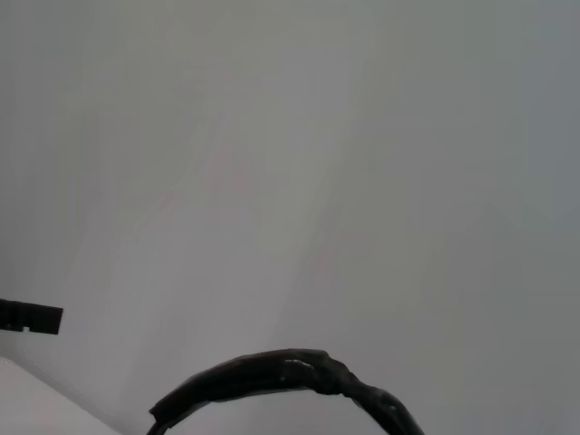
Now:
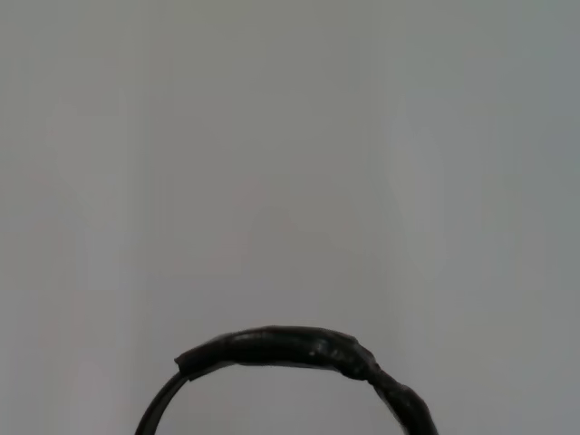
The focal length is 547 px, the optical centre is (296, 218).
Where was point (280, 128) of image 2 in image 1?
[510, 165]
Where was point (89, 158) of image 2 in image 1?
[303, 137]
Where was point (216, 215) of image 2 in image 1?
[409, 230]
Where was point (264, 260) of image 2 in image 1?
[445, 292]
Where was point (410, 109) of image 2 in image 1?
out of view
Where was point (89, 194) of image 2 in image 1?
[291, 171]
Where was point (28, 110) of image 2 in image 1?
[263, 78]
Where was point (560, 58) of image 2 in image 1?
out of view
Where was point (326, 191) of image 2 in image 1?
[541, 245]
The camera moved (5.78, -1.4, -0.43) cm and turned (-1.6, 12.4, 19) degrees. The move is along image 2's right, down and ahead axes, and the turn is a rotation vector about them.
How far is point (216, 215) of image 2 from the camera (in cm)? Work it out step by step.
In image 1: (409, 230)
Lens distortion: small
Without the rotation = (409, 230) rotated by (1.6, -12.4, -19) degrees = (286, 197)
Shift in x = 286 - 216 = 70 px
Pixels from centre = 286 - 296 = -10 px
Depth = (focal length * move right - pixels from centre * move ahead) / shift = (547 * 5.78 - (-10) * (-0.43)) / 70 = (3161.66 - 4.3) / 70 = 3157.36 / 70 = 45.1 cm
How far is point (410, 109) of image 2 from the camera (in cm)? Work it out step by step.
In image 1: out of view, so can't triangulate
Estimated depth ≈ 39.2 cm
